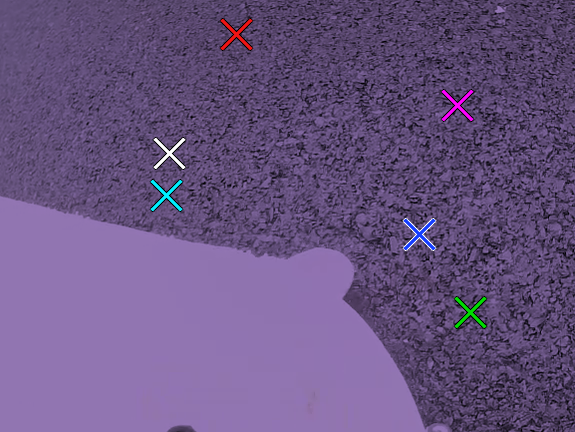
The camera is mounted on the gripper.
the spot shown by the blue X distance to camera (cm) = 11.7
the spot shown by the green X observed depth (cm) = 10.6
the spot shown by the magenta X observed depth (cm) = 12.7
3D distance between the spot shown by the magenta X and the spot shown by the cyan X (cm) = 8.1
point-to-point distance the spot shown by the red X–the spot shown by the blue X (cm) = 9.1
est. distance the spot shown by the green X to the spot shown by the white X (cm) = 9.5
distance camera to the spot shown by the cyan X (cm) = 15.0
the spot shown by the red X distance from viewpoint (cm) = 16.7
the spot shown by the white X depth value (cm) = 15.6
